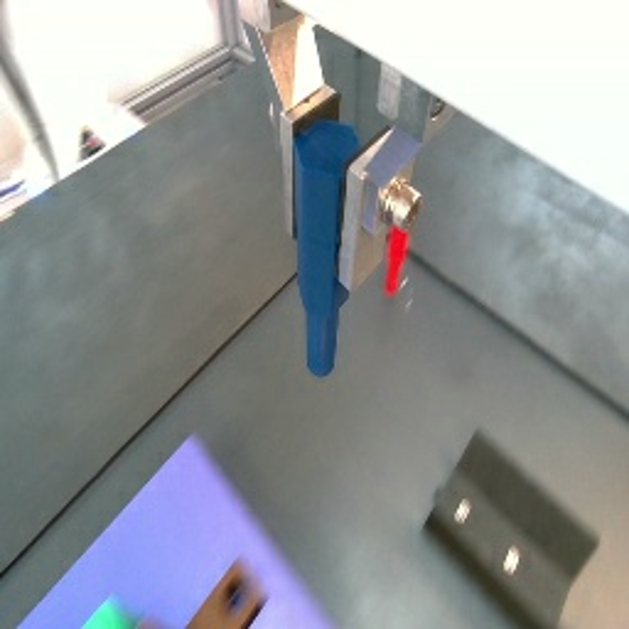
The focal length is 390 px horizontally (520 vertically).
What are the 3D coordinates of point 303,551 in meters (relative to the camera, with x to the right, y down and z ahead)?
(-0.003, 0.169, 0.368)

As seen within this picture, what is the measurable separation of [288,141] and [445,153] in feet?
1.52

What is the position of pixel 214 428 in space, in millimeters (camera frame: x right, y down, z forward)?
(-103, 94, 431)

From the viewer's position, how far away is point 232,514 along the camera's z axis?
0.33 m

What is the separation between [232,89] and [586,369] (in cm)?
49.7

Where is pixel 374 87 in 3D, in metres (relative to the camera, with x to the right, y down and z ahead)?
(0.103, -0.264, 0.585)

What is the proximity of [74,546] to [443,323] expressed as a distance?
1.486ft

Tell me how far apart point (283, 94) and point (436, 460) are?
0.36 meters

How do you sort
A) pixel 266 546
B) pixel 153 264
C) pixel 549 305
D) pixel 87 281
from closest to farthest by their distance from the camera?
pixel 266 546, pixel 87 281, pixel 153 264, pixel 549 305

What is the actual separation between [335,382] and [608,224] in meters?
0.34

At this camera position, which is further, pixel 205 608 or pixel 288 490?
pixel 288 490

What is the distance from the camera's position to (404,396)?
447 mm

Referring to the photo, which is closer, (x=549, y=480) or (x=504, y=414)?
(x=549, y=480)

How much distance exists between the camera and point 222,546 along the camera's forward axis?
1.050 ft

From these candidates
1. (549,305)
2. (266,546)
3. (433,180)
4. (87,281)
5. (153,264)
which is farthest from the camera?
(433,180)

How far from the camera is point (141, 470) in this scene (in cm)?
40.8

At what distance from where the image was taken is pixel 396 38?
7.7cm

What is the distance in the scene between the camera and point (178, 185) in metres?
0.45

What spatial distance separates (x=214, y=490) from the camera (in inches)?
13.52

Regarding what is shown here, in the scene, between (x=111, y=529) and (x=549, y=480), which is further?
(x=549, y=480)

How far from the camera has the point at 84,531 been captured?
1.241ft

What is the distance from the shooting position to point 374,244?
13.3cm

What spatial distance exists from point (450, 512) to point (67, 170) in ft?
1.79
